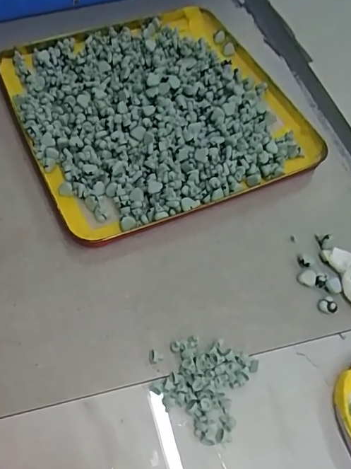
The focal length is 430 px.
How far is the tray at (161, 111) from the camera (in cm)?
40.0
